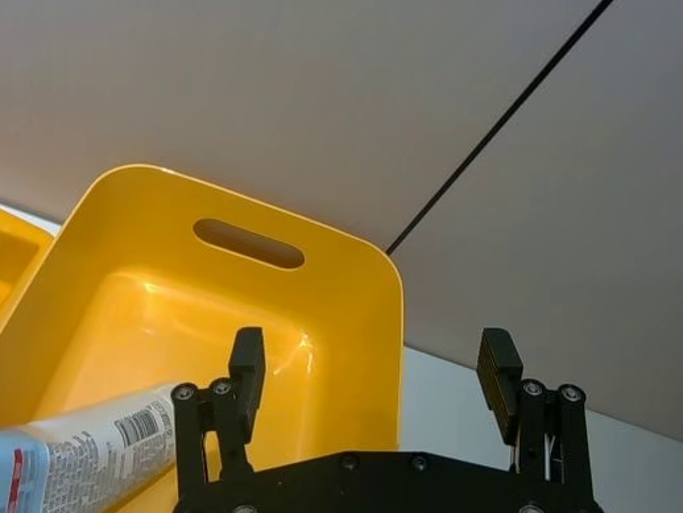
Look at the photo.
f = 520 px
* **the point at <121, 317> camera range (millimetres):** 379
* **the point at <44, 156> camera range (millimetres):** 343
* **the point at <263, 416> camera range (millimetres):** 385
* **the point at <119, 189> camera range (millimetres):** 314
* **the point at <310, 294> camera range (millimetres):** 400
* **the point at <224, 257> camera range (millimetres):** 376
